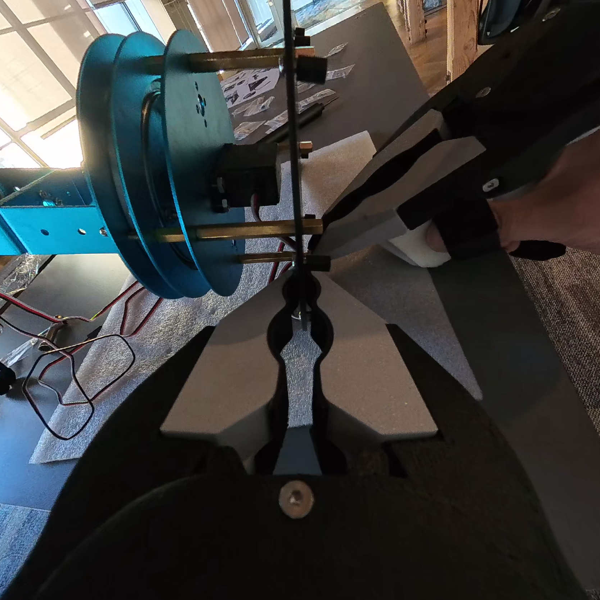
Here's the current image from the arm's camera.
depth reading for the black plate seen at column 292, row 138: 96 mm
range to the point at column 35, row 554: 49 mm
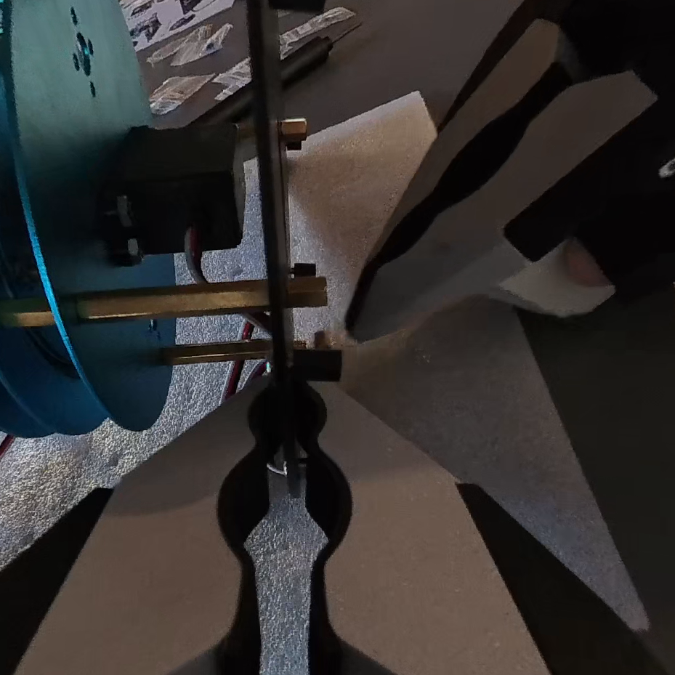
depth reading for the black plate seen at column 265, row 155: 97 mm
range to the point at column 556, row 115: 162 mm
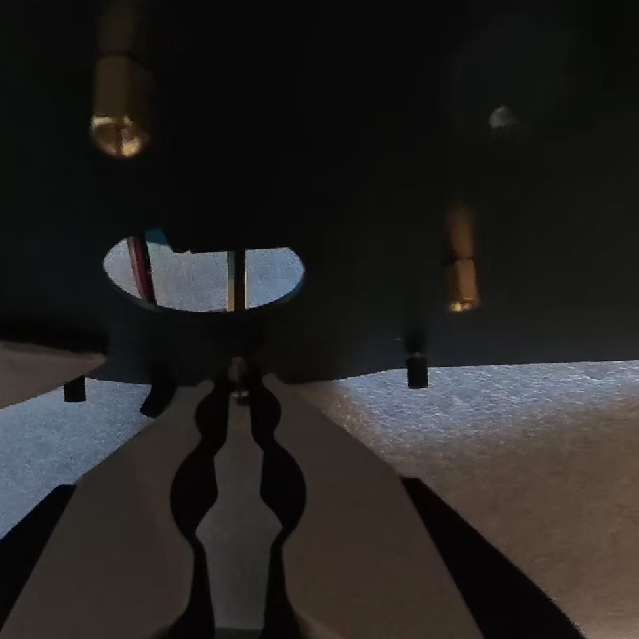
depth reading for the dark plate seen at column 298, row 1: 58 mm
range to the point at column 319, row 358: 156 mm
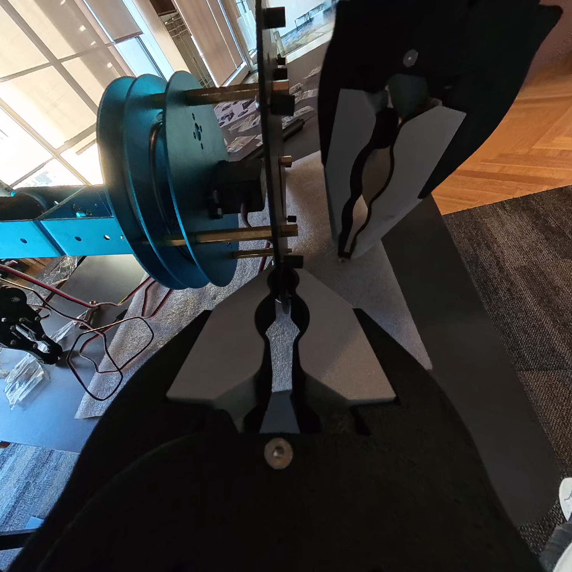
depth reading for the black bracket seen at column 18, row 328: 245 mm
range to the thin black plate seen at column 268, row 139: 89 mm
